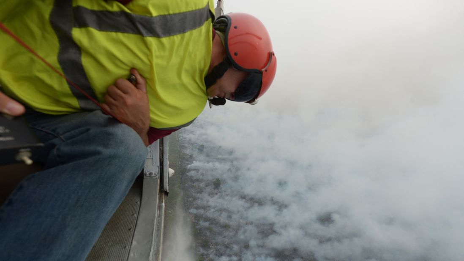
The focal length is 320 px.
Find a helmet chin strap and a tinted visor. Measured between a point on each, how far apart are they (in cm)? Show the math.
Helmet chin strap: at (214, 79), depth ~ 90.1 cm
Tinted visor: at (249, 88), depth ~ 97.1 cm
Offset in the image plane ~ 10.3 cm
Depth offset = 97.1 - 90.1 = 7.0 cm
Total distance = sqrt(offset in the image plane**2 + depth offset**2) = sqrt(10.3**2 + 7.0**2) = 12.5 cm
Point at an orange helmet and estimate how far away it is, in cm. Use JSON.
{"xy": [247, 53], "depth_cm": 90.1}
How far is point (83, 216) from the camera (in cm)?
60.9
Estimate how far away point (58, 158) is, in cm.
62.7
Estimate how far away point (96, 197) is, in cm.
62.1
